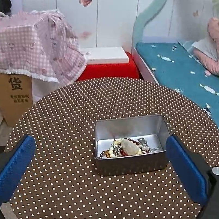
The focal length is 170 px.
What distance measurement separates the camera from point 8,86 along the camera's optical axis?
1021 millimetres

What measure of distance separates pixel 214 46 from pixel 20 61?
1.58 metres

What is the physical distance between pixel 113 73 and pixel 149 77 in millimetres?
346

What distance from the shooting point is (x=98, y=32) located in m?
1.55

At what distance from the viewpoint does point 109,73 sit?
1.48m

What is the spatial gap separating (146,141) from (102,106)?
172 mm

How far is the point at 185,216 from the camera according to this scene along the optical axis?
9.79 inches

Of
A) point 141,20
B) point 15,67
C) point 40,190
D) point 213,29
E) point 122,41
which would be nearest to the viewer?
point 40,190

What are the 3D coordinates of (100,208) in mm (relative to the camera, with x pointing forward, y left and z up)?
(269, 14, -183)

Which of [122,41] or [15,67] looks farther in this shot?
[122,41]

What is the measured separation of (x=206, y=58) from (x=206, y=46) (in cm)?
12.6

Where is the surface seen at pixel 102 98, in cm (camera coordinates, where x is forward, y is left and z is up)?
(51.3, 2.3, 3.4)

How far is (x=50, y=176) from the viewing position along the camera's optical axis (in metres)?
0.31

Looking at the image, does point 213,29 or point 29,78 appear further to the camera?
point 213,29

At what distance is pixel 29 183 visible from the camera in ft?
0.95

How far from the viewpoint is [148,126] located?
0.37 m

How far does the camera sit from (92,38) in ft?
5.19
